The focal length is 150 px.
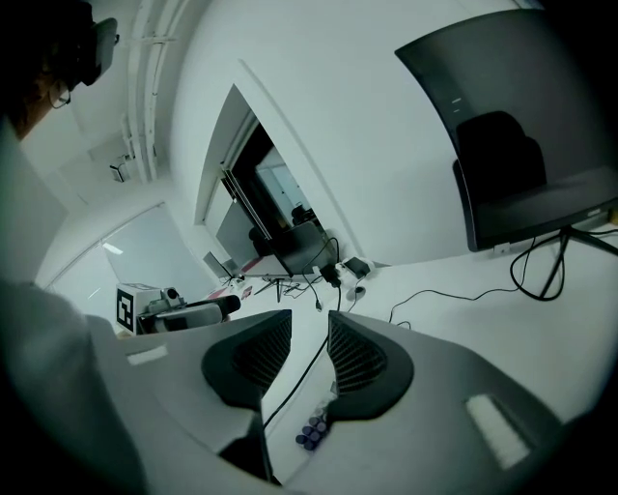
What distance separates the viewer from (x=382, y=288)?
0.39 meters

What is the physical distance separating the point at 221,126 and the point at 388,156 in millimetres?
937

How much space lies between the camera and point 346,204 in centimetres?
51.5

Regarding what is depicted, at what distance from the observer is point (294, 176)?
545 millimetres

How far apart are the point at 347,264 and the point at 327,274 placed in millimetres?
81

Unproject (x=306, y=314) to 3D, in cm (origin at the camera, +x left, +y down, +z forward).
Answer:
(0.9, 24.5, 47.5)

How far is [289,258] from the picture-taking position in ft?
2.32

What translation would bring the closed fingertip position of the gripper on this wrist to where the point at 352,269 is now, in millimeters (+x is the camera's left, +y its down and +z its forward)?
(-145, 27, 339)

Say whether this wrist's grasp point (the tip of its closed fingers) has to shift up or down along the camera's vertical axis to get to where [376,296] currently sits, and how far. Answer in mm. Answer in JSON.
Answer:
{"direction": "down", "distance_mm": 96}

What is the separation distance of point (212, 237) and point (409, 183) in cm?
255.4

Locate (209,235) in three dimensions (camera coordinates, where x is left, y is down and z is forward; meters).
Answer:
(1.621, -0.136, 2.096)

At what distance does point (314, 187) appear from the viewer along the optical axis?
53.0 cm

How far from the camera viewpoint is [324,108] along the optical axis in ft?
1.21

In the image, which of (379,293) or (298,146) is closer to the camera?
(379,293)

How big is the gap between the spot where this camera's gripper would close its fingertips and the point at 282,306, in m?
0.55

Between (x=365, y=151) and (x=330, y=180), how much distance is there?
15.6cm

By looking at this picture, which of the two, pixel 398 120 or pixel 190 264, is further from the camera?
pixel 190 264

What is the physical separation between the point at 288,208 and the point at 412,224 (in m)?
0.82

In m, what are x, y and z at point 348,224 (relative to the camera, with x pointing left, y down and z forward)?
(-0.151, -0.074, 0.550)

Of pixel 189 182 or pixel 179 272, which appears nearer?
pixel 189 182

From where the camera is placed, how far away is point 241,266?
921mm

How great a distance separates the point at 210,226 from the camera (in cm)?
195.7

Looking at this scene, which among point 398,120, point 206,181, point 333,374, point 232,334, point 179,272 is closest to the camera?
point 232,334

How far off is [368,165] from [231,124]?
0.88 m

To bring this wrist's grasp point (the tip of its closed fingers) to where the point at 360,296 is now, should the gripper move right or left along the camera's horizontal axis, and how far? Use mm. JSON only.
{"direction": "right", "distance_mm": 163}

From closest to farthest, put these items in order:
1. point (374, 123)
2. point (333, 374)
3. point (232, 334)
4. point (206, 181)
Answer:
point (232, 334) < point (333, 374) < point (374, 123) < point (206, 181)

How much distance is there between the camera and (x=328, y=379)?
9.38 inches
